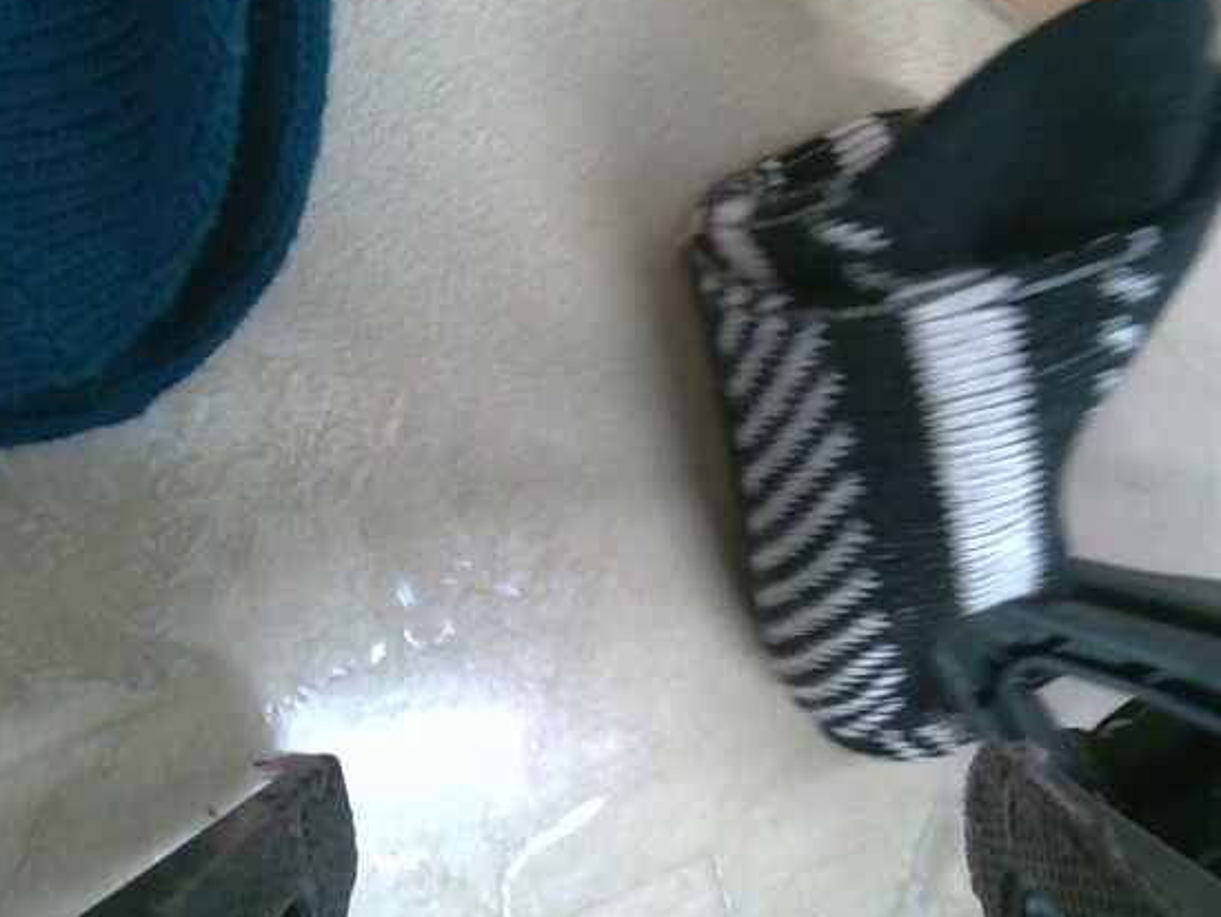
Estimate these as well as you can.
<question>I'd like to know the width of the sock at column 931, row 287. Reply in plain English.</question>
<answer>0.056 m</answer>
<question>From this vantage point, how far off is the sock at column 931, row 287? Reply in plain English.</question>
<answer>The sock at column 931, row 287 sits about 0.098 m away.</answer>
